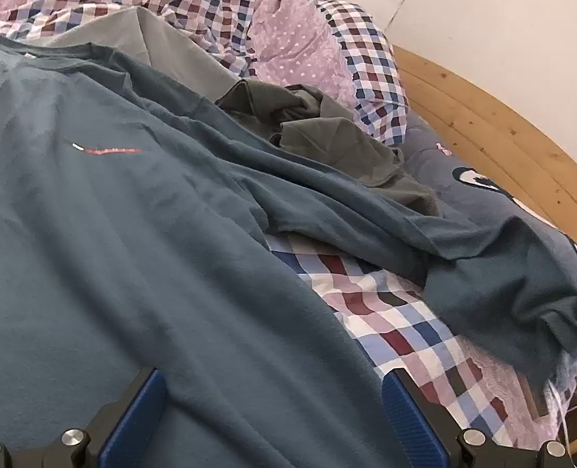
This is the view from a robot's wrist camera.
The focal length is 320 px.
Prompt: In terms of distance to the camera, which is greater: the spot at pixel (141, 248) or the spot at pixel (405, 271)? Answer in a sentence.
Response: Between the spot at pixel (141, 248) and the spot at pixel (405, 271), the object deeper in the scene is the spot at pixel (405, 271).

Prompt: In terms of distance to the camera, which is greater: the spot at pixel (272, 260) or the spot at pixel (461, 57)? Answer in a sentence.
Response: Between the spot at pixel (272, 260) and the spot at pixel (461, 57), the object deeper in the scene is the spot at pixel (461, 57).

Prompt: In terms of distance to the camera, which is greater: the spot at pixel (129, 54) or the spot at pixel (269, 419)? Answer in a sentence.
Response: Between the spot at pixel (129, 54) and the spot at pixel (269, 419), the object deeper in the scene is the spot at pixel (129, 54).

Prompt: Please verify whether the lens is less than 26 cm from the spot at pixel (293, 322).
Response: yes

